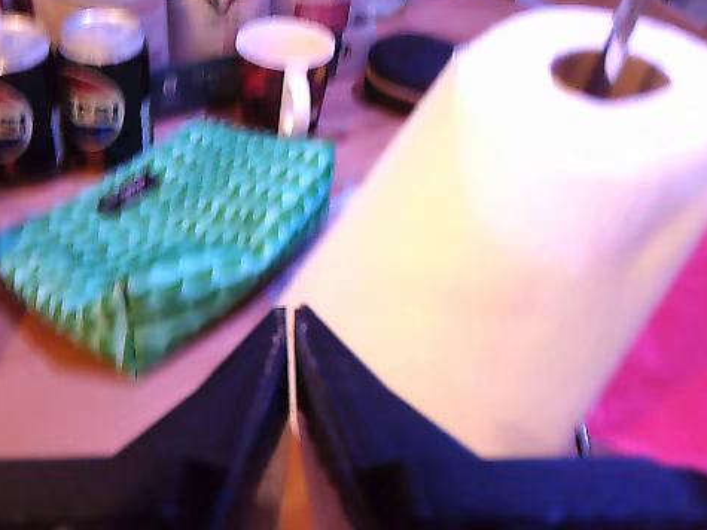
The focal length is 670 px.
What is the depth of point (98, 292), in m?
0.37
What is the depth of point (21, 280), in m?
0.39
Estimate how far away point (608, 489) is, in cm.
5.4
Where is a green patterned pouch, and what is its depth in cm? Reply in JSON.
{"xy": [206, 228], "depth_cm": 44.4}
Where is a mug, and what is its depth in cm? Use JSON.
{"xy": [285, 52], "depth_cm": 54.3}
